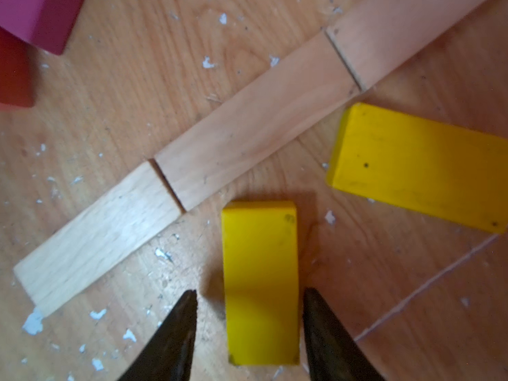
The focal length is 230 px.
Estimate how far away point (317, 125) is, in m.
0.10
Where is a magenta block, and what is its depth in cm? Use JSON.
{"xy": [25, 2], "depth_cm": 9.1}
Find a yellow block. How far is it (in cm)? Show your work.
Position in the image: (260, 273)
Edge pixels: (223, 284), (299, 282)
Size in the image = √((299 - 223)² + (284 - 282)²) = 76 px
Real size ≈ 2.9 cm
Depth = focal length × real size / size in the image = 230 × 2.9 / 76 = 8.8 cm
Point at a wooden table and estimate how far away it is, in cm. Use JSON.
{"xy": [461, 309], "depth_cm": 9.4}
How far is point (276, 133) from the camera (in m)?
0.09
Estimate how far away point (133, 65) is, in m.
0.10
